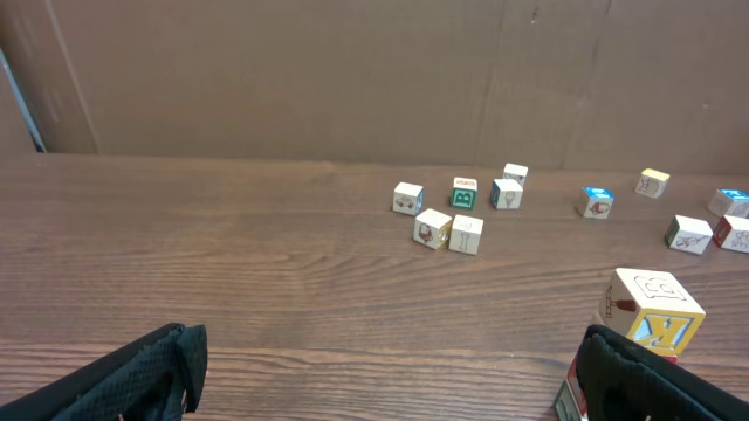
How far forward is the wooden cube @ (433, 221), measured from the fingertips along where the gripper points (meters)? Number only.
0.293
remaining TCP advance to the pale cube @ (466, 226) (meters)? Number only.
0.287
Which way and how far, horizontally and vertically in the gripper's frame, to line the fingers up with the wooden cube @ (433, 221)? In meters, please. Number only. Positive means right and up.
+0.062, -0.118
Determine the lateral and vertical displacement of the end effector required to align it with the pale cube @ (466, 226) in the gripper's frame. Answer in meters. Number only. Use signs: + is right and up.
+0.096, -0.120
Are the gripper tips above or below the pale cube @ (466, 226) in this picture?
below
